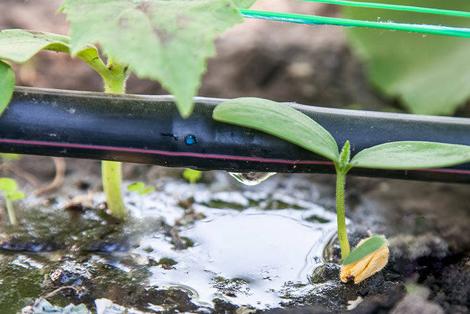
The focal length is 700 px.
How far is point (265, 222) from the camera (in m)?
0.201
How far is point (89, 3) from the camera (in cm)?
15.7
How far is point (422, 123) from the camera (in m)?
0.177
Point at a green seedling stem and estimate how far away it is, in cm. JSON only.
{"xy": [106, 165], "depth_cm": 18.7}
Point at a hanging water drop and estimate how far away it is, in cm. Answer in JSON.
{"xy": [251, 177], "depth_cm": 18.2}
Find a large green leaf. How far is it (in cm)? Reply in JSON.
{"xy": [279, 123], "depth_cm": 15.9}
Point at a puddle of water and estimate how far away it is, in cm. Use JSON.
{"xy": [240, 246], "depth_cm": 18.8}
